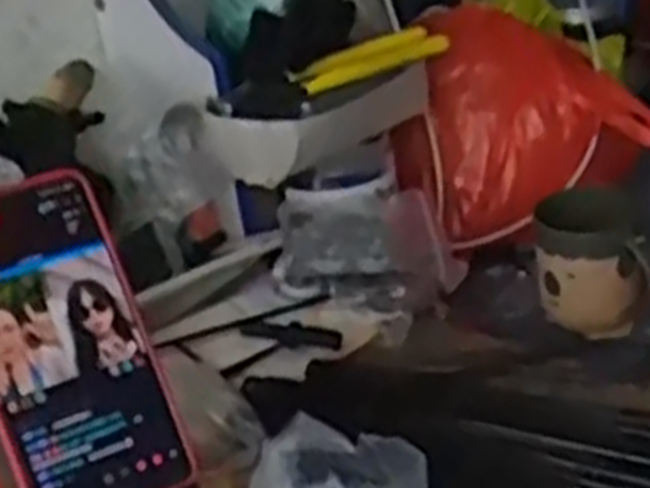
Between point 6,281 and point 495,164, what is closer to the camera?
point 6,281

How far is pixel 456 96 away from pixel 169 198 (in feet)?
0.858

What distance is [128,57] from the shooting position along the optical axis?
95.2 centimetres

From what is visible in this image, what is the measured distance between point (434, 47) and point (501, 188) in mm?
130

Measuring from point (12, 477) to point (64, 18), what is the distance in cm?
52.1

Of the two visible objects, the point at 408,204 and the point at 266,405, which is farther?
the point at 408,204

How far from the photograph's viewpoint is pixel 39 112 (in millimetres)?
875

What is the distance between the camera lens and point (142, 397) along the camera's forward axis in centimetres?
55.5

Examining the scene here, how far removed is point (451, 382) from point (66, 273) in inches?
11.66

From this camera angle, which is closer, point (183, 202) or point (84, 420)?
point (84, 420)

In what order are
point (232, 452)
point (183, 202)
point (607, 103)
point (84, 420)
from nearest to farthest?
point (84, 420)
point (232, 452)
point (183, 202)
point (607, 103)

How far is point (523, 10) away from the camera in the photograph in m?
1.170

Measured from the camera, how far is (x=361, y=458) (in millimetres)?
646

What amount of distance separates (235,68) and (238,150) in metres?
0.135

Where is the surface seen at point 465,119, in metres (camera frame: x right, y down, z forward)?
(0.119, -0.105, 0.968)

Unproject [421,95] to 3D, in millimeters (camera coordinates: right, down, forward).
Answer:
(81, -125, 962)

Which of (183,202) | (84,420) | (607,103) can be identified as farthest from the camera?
(607,103)

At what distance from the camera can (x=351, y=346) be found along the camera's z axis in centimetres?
84.5

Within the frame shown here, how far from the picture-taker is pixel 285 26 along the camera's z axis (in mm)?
947

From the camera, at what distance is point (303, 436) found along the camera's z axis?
24.39 inches

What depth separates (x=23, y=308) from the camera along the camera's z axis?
547mm

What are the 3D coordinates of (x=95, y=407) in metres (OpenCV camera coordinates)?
(-0.107, 0.076, 0.548)

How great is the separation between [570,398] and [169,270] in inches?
12.27
